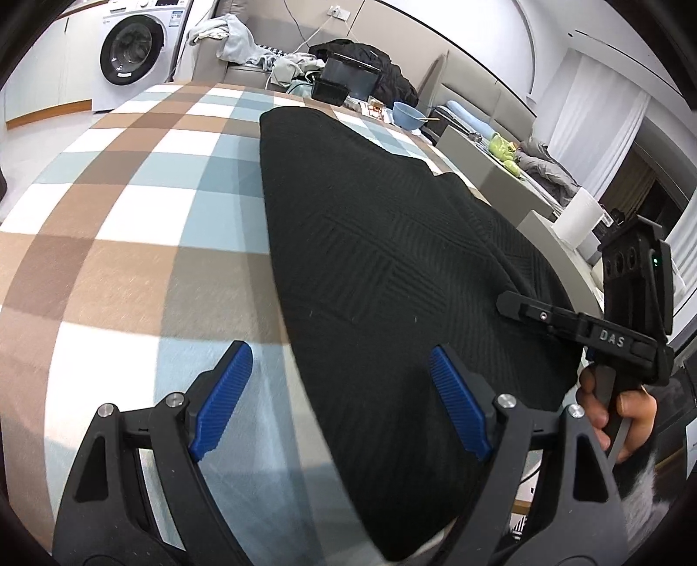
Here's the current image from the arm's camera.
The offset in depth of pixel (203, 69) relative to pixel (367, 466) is 0.992 meters.
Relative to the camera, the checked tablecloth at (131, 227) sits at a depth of 0.159 meters.
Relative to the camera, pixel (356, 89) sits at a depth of 1.091 meters.
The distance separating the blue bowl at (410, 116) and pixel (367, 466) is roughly 1.289 meters.
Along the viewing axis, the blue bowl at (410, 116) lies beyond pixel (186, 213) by 0.859 meters.
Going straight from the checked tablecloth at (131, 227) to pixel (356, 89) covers 1.300 meters.
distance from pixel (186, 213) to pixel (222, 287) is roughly 0.081 meters
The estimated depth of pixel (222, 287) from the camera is 0.164 meters.
